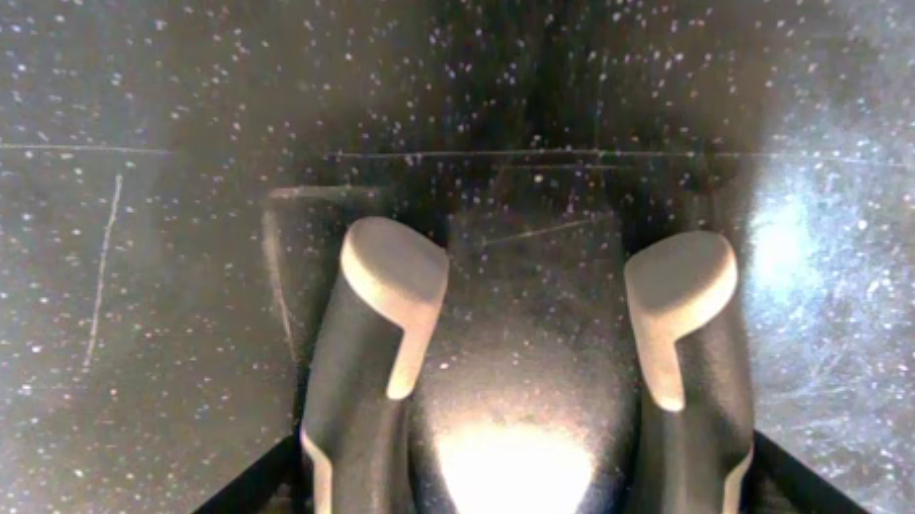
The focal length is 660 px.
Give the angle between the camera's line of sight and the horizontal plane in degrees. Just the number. 65
